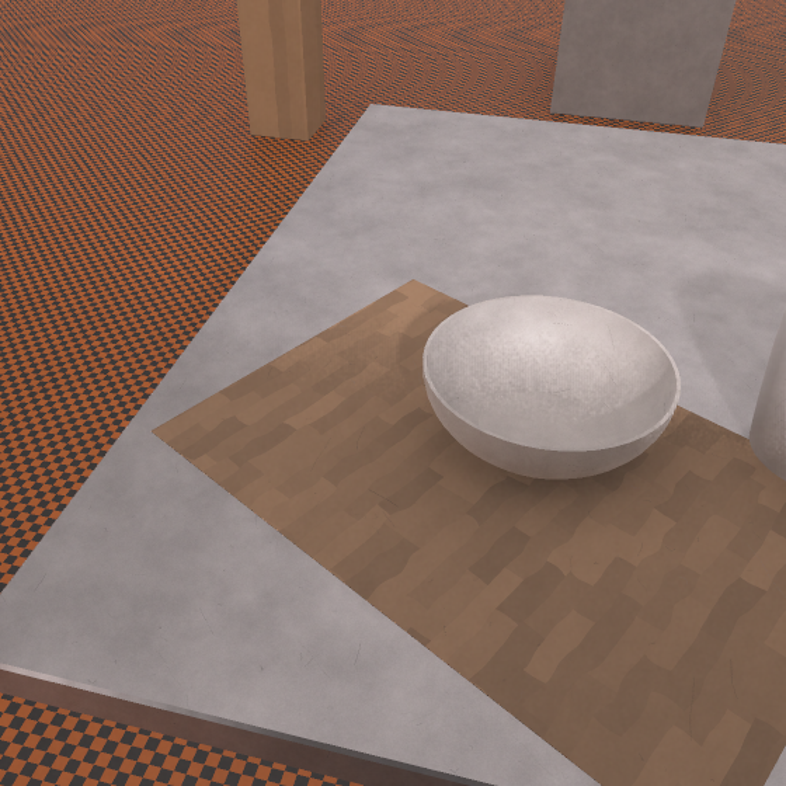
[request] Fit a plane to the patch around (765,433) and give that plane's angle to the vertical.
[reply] 5°
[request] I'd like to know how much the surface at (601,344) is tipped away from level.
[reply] 63°
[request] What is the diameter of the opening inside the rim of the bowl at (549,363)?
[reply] 15.1cm
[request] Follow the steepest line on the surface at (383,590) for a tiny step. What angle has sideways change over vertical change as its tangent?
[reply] 90°
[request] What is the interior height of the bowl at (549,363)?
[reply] 5.3cm
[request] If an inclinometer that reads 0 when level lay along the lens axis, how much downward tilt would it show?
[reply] 39°
